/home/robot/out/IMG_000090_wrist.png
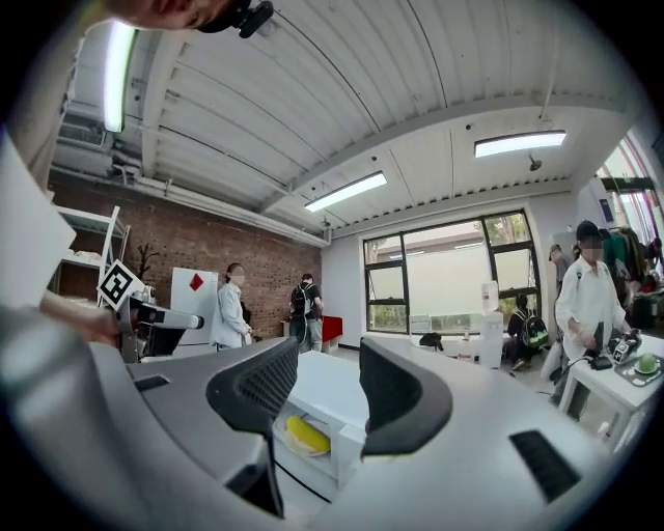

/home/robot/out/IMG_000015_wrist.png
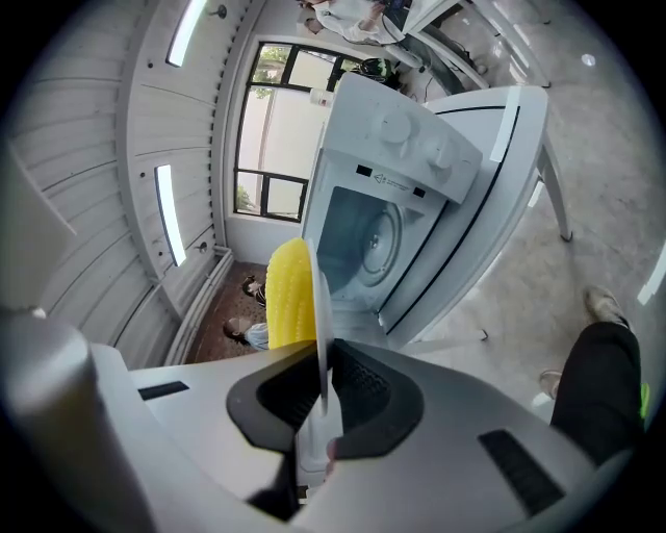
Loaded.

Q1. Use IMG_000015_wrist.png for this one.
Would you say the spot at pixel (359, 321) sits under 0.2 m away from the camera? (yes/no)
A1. no

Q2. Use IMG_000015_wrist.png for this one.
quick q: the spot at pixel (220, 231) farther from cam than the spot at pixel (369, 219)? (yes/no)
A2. yes

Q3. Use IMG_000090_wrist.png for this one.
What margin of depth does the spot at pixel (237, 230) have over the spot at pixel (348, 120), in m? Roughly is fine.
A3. 1.3

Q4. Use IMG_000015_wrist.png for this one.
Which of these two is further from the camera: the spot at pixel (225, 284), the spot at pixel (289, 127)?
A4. spot at pixel (225, 284)

